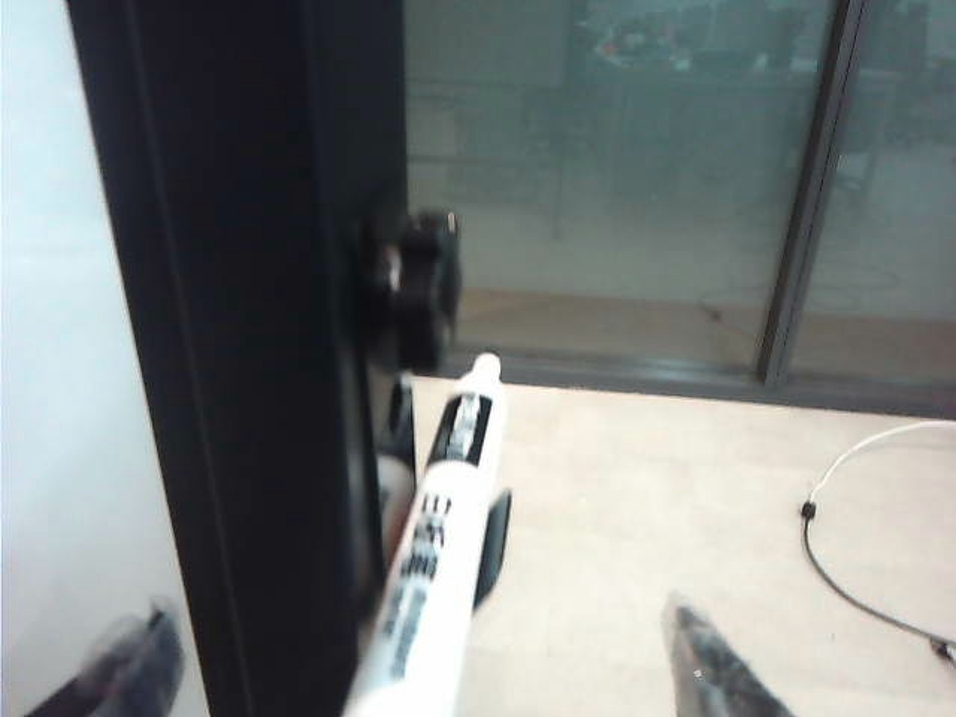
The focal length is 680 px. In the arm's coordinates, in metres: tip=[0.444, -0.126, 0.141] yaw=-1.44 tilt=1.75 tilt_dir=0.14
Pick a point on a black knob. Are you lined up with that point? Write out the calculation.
Black knob: at (416, 286)
Going straight down, the gripper lands at: (422, 639)
Offset right in the picture ≈ -0.003 m
Offset up in the picture ≈ 0.010 m
Picture right, in the arm's axes = (cos(yaw), sin(yaw)) = (cos(-1.44), sin(-1.44)) = (0.130, -0.991)
Picture up, in the arm's axes = (-sin(yaw), cos(yaw)) = (0.991, 0.130)
Move = offset right * picture right + offset up * picture up = -0.003 * (0.130, -0.991) + 0.010 * (0.991, 0.130) = (0.010, 0.004) m
Goal = tip + move = (0.444, -0.126) + (0.010, 0.004) = (0.454, -0.122) m
Length of the move = sqrt(0.010^2 + 0.004^2) = 0.011 m
Lined up (within 0.02 m)? 0.011 < 0.02, so yes
